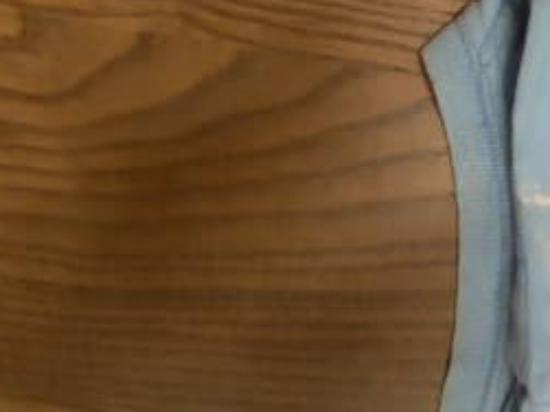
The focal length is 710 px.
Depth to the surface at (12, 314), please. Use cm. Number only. 23.8
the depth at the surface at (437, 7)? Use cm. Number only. 20.8
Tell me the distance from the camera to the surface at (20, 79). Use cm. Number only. 22.8
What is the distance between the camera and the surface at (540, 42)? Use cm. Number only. 19.9
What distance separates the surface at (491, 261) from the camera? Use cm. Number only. 21.1
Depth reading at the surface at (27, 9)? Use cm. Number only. 22.5
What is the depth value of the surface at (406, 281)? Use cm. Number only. 21.9
